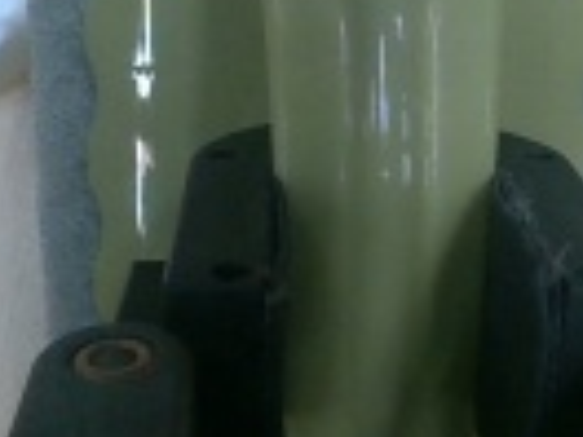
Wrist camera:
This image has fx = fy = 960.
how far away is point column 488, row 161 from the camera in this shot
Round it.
10 cm
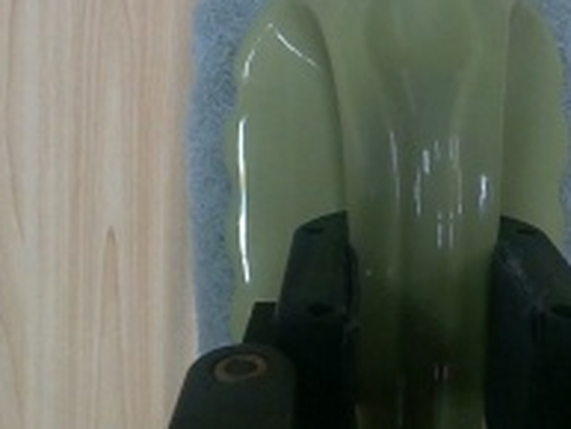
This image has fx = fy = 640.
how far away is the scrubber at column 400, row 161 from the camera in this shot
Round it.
9 cm
